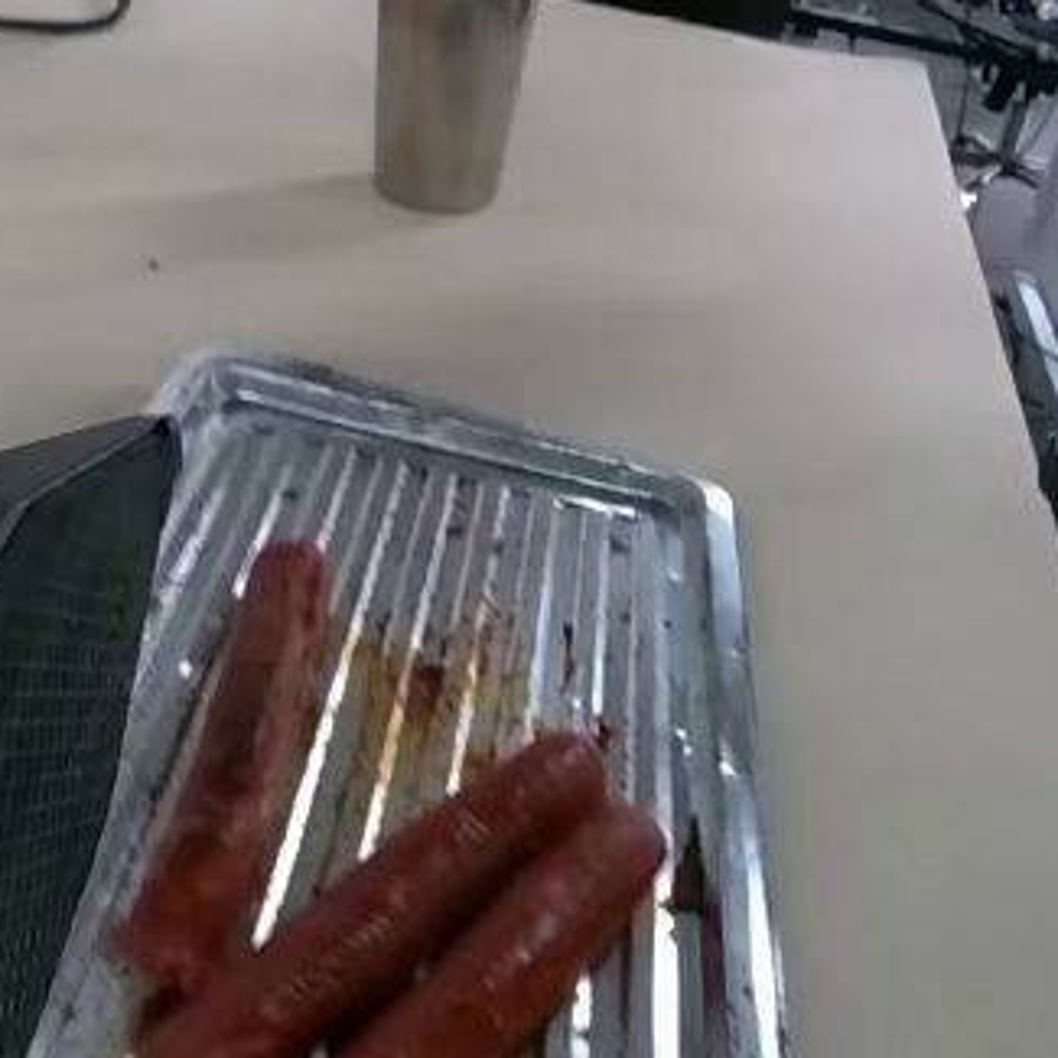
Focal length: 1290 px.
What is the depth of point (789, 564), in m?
0.315
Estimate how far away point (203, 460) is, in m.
0.306
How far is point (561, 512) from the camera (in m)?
0.314
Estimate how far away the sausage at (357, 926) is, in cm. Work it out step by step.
Physical size ≈ 1.7 cm
Edge pixels: (325, 890), (403, 977)
Size in pixels = √((403 − 325)² + (977 − 890)²) = 117 px
Distance = focal length × physical size / size in pixels = 1290 × 1.7 / 117 = 18.7 cm
